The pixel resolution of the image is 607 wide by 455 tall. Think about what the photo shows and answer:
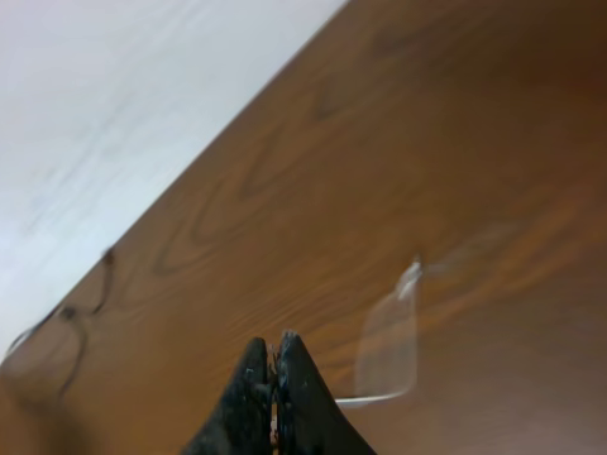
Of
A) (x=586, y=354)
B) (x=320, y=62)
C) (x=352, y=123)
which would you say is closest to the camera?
(x=586, y=354)

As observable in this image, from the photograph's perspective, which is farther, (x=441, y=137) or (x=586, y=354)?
(x=441, y=137)

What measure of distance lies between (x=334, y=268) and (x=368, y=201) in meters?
0.077

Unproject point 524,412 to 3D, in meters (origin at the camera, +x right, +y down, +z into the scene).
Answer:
(0.163, 0.138, 0.321)

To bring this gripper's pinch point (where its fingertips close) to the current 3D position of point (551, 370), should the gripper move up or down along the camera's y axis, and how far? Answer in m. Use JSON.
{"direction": "down", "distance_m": 0.070}

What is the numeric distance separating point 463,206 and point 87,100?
40.5 cm

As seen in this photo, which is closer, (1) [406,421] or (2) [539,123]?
(2) [539,123]

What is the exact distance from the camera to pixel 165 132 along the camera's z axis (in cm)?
52.2

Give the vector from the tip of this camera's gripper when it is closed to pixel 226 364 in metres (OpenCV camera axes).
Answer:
(-0.085, 0.133, 0.401)

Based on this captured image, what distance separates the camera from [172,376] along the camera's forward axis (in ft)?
1.800

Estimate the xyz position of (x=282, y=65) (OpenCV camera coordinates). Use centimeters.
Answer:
(-2.7, -20.2, 50.8)

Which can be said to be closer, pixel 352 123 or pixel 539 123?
pixel 539 123

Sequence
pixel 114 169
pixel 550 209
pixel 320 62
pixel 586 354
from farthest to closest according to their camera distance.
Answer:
pixel 114 169 → pixel 320 62 → pixel 550 209 → pixel 586 354

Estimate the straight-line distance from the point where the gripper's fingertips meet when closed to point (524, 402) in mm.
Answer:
301

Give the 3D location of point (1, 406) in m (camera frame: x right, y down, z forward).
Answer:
(-0.690, 0.410, 0.868)

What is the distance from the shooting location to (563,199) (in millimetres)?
327

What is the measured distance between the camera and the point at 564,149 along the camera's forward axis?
0.331m

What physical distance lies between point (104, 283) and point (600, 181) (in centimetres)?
68.6

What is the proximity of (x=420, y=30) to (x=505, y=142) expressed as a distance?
0.147m

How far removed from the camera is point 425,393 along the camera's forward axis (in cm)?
36.2

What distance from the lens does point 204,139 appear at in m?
0.562

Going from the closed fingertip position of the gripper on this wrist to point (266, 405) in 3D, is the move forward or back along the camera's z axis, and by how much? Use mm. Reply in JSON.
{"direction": "back", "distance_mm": 26}

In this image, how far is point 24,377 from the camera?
82.0cm

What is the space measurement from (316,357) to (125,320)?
1.188ft

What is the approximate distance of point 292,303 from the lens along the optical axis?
1.488 ft

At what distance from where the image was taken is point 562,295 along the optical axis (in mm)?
319

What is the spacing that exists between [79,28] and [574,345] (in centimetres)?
49.4
